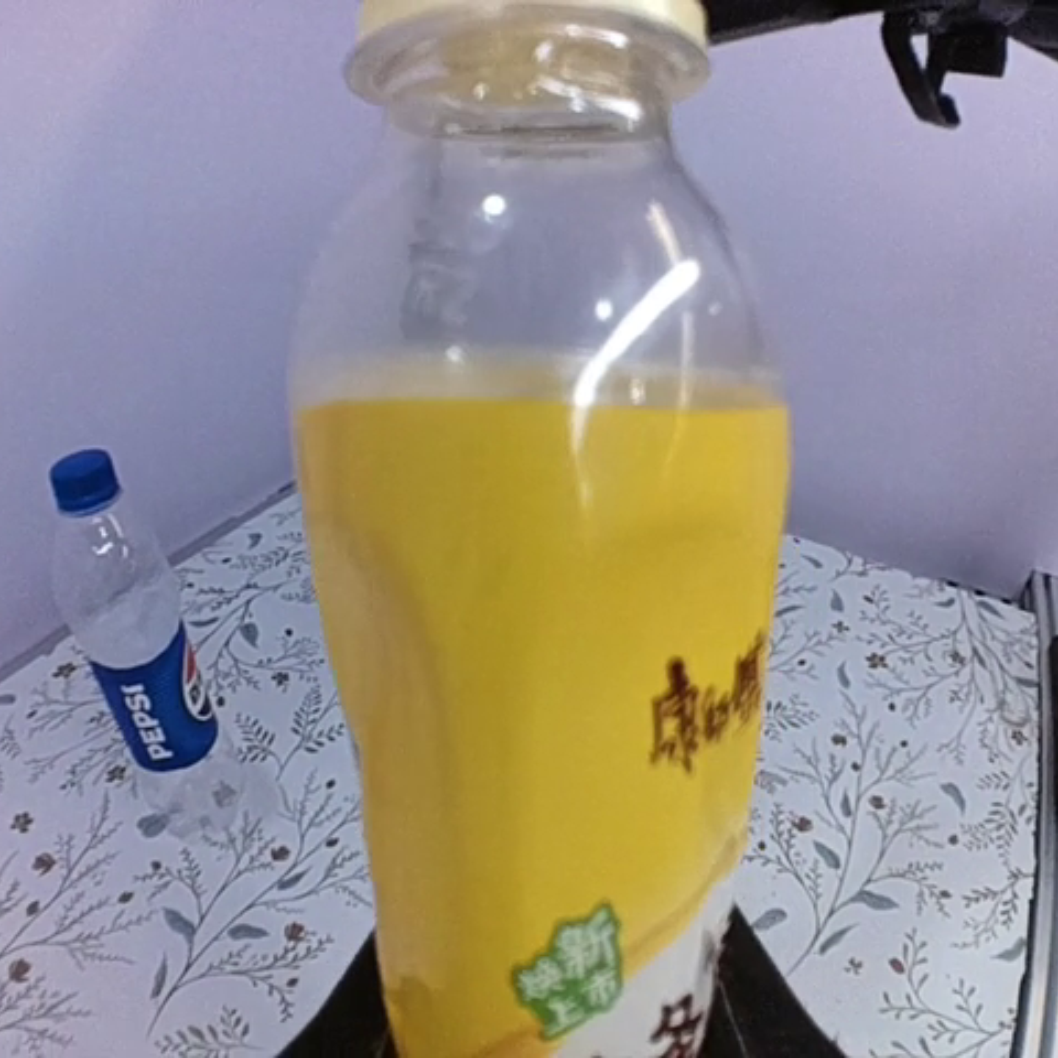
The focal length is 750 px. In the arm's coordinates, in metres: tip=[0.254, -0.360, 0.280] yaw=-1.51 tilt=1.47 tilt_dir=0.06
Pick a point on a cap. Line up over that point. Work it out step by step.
Cap: pixel (84, 474)
Where the gripper would land: (561, 900)
Error right in the image: about -0.202 m
Error up in the image: about 0.193 m
Image right, in the arm's axes = (cos(yaw), sin(yaw)) = (cos(-1.51), sin(-1.51)) = (0.061, -0.998)
Image up, in the arm's axes = (-sin(yaw), cos(yaw)) = (0.998, 0.061)
Move = error right * image right + error up * image up = -0.202 * (0.061, -0.998) + 0.193 * (0.998, 0.061) = (0.180, 0.213) m
Goal = tip + move = (0.254, -0.360) + (0.180, 0.213) = (0.434, -0.147) m
Distance to move = sqrt(0.180^2 + 0.213^2) = 0.279 m
Lined up before moving (within 0.02 m)? 0.279 >= 0.02, so no
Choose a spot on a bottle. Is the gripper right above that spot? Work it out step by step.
Bottle: pixel (113, 578)
Where the gripper would land: (561, 900)
Error right in the image: about -0.195 m
Error up in the image: about 0.185 m
Image right, in the arm's axes = (cos(yaw), sin(yaw)) = (cos(-1.51), sin(-1.51)) = (0.061, -0.998)
Image up, in the arm's axes = (-sin(yaw), cos(yaw)) = (0.998, 0.061)
Move = error right * image right + error up * image up = -0.195 * (0.061, -0.998) + 0.185 * (0.998, 0.061) = (0.173, 0.206) m
Goal = tip + move = (0.254, -0.360) + (0.173, 0.206) = (0.427, -0.154) m
Distance to move = sqrt(0.173^2 + 0.206^2) = 0.269 m
Lined up (within 0.02 m)? 0.269 >= 0.02, so no
